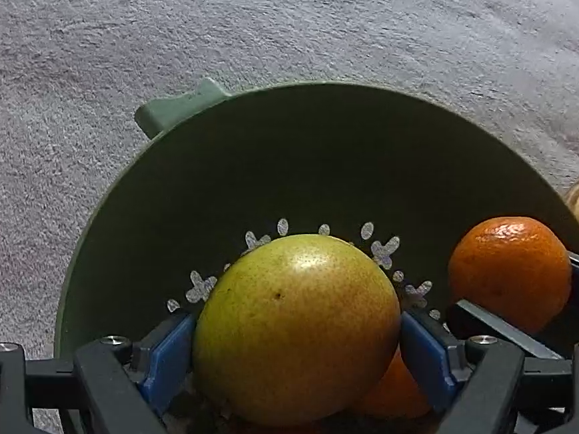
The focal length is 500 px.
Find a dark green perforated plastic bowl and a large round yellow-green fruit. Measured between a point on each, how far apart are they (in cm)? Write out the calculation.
Dark green perforated plastic bowl: at (234, 169), depth ≈ 17.2 cm
Large round yellow-green fruit: at (297, 329), depth ≈ 12.1 cm
Offset across the image ≈ 4.8 cm
Depth offset = 17.2 - 12.1 = 5.1 cm
Distance = √(offset across the image² + depth offset²) = √(4.8² + 5.1²) = 7.0 cm
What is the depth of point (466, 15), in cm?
35.7
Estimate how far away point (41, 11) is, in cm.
26.1
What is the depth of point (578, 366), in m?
0.082
